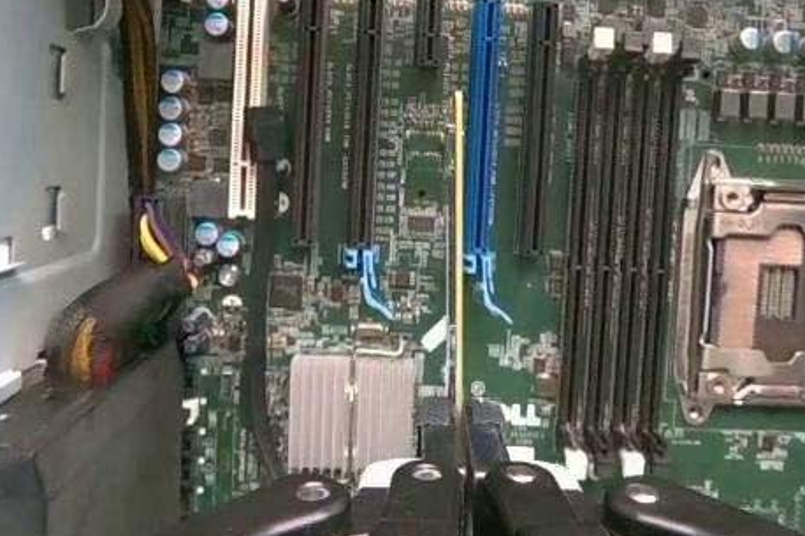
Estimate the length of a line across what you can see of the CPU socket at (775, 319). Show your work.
Actual span ≈ 8.3 cm
Edges: (772, 404), (781, 181)
Span in pixels = √((781 - 772)² + (404 - 181)²) = 223 px
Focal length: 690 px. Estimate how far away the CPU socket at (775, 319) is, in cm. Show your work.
Depth = focal length × actual span / span in pixels = 690 × 8.3 / 223 = 25.7 cm
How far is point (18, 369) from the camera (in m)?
0.171
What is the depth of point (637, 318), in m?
0.254
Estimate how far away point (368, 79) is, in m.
0.239
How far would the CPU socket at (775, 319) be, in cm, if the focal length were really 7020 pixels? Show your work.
Depth = focal length × actual span / span in pixels = 7020 × 8.3 / 223 = 261.3 cm
